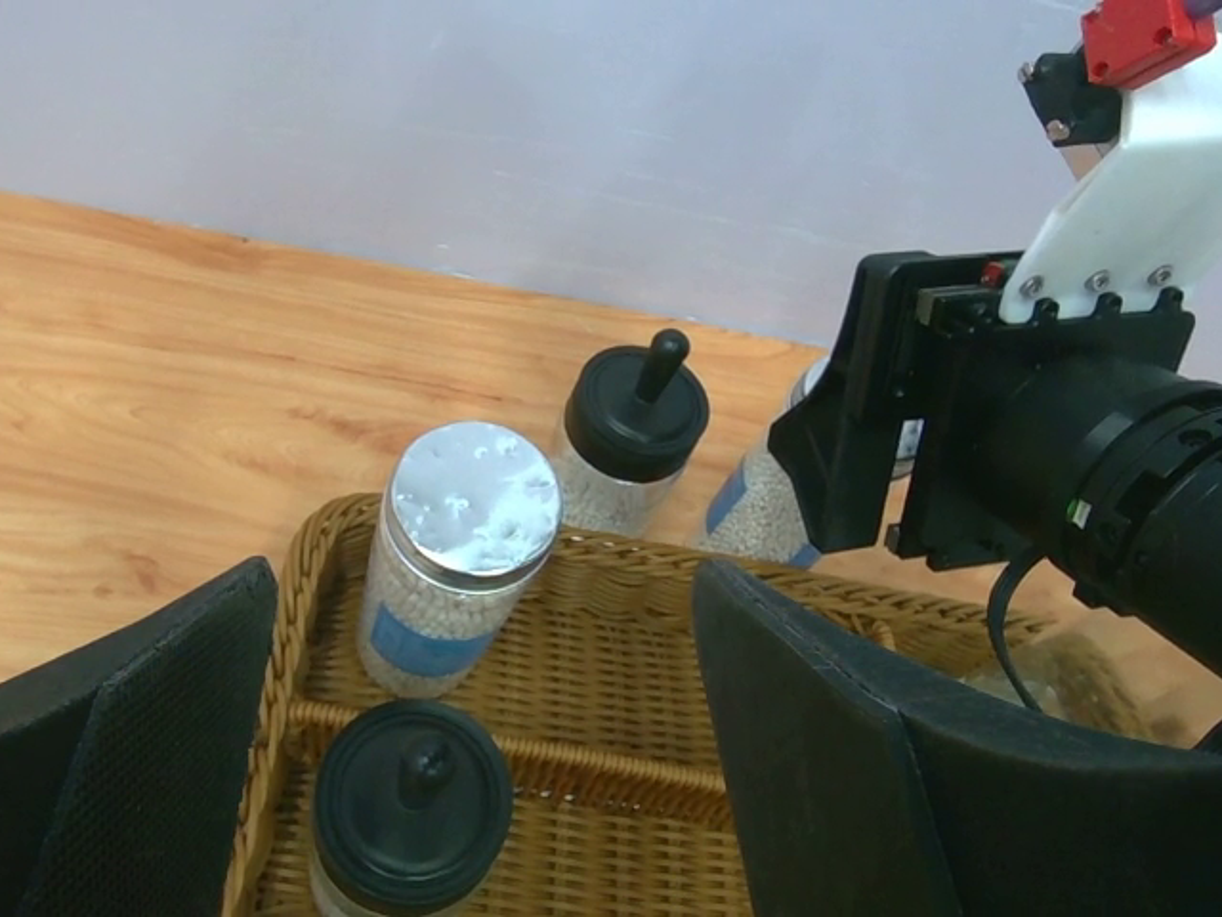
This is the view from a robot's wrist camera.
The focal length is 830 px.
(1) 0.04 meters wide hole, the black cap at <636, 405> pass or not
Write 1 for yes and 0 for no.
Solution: 0
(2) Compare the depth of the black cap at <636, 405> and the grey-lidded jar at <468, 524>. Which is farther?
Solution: The black cap.
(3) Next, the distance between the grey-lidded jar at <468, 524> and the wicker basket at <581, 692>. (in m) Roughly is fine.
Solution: 0.17 meters.
